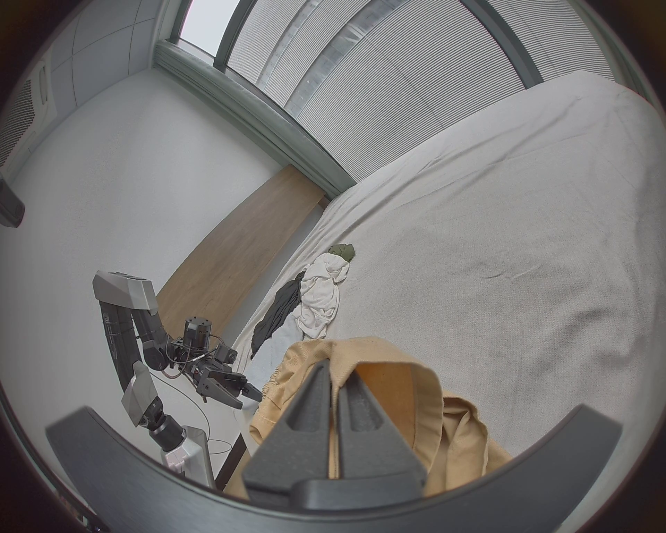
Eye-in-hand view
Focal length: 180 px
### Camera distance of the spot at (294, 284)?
Approx. 64.0 centimeters.

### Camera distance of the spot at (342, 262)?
Approx. 52.0 centimeters.

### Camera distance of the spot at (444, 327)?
Approx. 20.8 centimeters.

